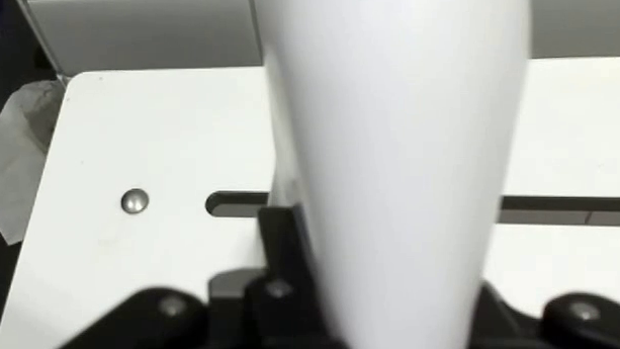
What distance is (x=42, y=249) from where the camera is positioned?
370 millimetres

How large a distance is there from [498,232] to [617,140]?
0.074m

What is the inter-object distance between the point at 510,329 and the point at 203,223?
0.259m

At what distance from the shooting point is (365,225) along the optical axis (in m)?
0.114

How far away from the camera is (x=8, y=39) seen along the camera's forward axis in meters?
1.153

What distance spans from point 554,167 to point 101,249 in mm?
221

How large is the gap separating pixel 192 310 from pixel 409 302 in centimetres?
3.4

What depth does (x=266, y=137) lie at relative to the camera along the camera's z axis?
389 mm

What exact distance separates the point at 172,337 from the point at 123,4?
1.165 ft

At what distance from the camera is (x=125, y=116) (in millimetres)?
406

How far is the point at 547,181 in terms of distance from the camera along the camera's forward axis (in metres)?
0.361

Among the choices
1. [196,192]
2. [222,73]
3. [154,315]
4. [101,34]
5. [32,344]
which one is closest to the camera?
[154,315]

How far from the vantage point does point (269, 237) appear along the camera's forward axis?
0.506ft

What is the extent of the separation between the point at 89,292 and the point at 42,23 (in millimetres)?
189

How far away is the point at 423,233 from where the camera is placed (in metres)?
0.114

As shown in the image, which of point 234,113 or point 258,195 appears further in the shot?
point 234,113

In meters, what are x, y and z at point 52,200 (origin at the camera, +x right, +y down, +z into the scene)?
(-0.139, 0.014, 0.385)

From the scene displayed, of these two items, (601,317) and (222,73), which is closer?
(601,317)

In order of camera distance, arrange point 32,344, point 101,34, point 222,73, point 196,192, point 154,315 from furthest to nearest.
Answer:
point 101,34 > point 222,73 > point 196,192 > point 32,344 > point 154,315

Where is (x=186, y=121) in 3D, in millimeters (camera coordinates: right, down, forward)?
(-67, -29, 400)

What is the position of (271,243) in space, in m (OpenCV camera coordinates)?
(-0.008, 0.014, 0.151)

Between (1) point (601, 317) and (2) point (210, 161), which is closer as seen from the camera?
(1) point (601, 317)

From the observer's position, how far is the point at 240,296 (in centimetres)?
13.4
